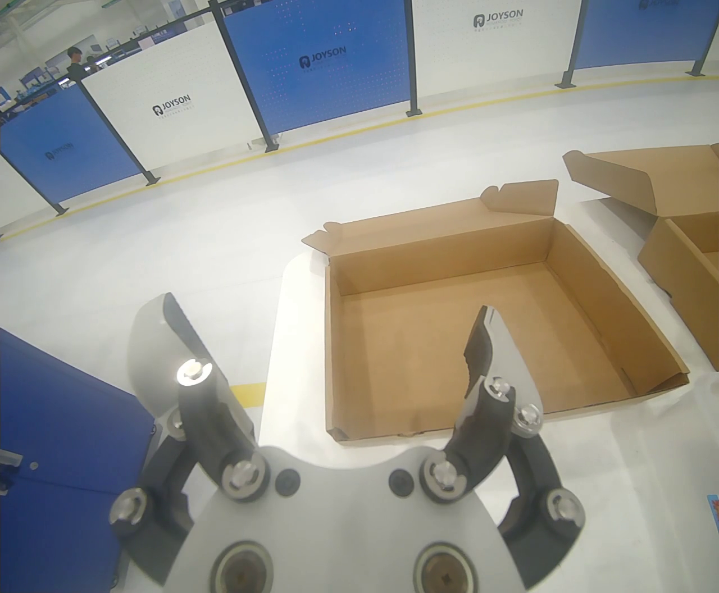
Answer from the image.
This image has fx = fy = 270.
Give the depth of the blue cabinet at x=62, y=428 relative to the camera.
About 0.721 m from the camera.
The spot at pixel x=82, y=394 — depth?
Roughly 0.794 m.
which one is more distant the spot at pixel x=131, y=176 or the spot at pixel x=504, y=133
The spot at pixel x=131, y=176.
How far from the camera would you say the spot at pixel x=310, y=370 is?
The camera is 0.347 m from the spot at pixel x=310, y=370.
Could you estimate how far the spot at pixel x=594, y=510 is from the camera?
Depth: 0.209 m.
